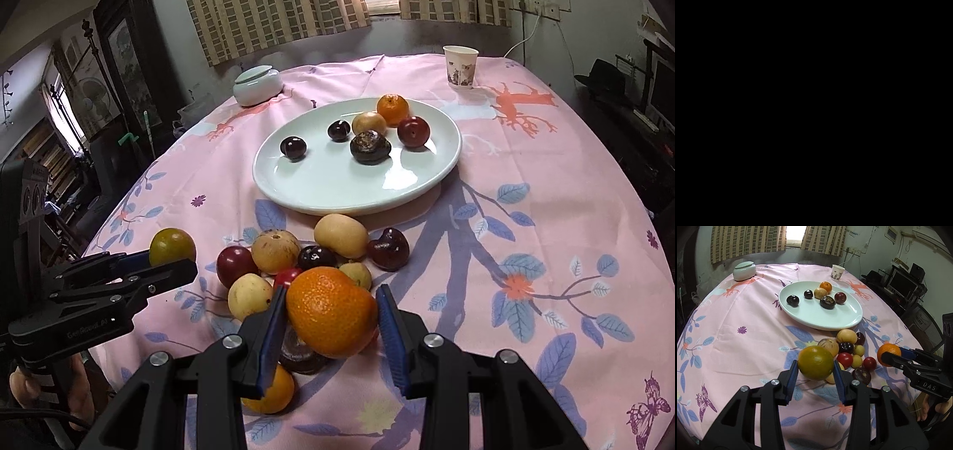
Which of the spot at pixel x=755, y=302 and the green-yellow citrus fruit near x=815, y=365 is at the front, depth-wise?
the green-yellow citrus fruit near x=815, y=365
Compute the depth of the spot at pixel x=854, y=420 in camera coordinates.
about 4.2cm
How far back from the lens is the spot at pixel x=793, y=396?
about 14.8cm
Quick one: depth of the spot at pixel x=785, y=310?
about 23.0cm
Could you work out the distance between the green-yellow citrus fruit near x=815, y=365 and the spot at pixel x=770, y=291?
about 34.2cm
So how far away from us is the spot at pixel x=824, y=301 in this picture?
about 30.0cm
